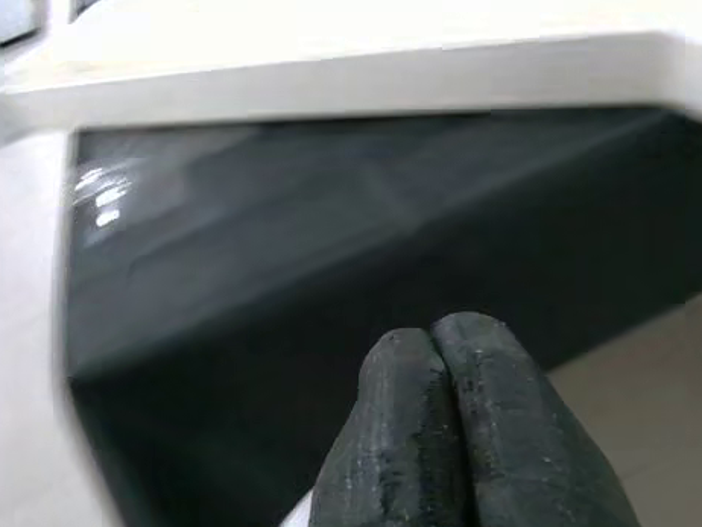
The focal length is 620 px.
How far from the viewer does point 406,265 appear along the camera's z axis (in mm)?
289

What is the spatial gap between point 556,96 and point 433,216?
0.265 feet

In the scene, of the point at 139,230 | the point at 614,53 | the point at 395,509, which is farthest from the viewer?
the point at 139,230

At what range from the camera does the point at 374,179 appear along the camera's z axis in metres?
0.33

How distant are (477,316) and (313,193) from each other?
250 millimetres

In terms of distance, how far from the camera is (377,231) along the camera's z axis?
11.51 inches

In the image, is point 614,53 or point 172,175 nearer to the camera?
point 614,53

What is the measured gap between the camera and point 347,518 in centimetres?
6.2

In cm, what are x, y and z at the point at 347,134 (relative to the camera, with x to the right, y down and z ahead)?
(-0.2, -7.6, 37.0)

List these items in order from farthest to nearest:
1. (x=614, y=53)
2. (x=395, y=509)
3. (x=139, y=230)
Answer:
(x=139, y=230), (x=614, y=53), (x=395, y=509)

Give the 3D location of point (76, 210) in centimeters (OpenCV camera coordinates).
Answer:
(-16.9, -3.3, 39.6)

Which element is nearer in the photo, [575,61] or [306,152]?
[575,61]

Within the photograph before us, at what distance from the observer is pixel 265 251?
0.31m

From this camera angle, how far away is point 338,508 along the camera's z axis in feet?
0.21

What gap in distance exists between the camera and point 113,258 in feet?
1.13

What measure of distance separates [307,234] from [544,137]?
125 mm

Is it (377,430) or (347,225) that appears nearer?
(377,430)

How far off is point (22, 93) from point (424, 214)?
34.2cm

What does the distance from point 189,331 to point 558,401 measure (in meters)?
0.24

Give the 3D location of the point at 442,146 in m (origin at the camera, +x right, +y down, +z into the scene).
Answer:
(0.049, -0.062, 0.327)

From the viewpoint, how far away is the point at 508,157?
29.7 cm

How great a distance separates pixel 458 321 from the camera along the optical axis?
0.09 meters
